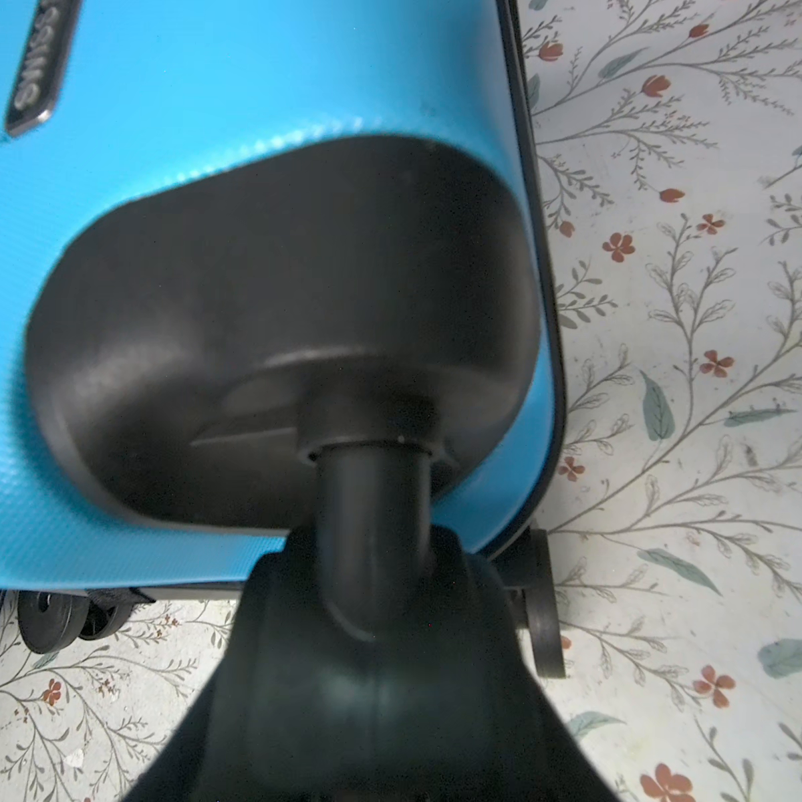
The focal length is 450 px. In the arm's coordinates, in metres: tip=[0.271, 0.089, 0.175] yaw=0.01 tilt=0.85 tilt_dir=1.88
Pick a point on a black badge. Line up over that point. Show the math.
Black badge: at (41, 69)
Spot straight below the gripper: (469, 593)
Gap right in the image ≈ -0.049 m
Gap up in the image ≈ 0.104 m
Image right, in the arm's axes = (cos(yaw), sin(yaw)) = (cos(0.01), sin(0.01)) = (1.000, 0.010)
Image up, in the arm's axes = (-sin(yaw), cos(yaw)) = (-0.010, 1.000)
Move = gap right * image right + gap up * image up = -0.049 * (1.000, 0.010) + 0.104 * (-0.010, 1.000) = (-0.050, 0.104) m
Target = tip + move = (0.271, 0.089) + (-0.050, 0.104) = (0.221, 0.193) m
Distance to move = sqrt((-0.050)^2 + 0.104^2) = 0.115 m
Lined up before moving (within 0.02 m)? 0.115 >= 0.02, so no
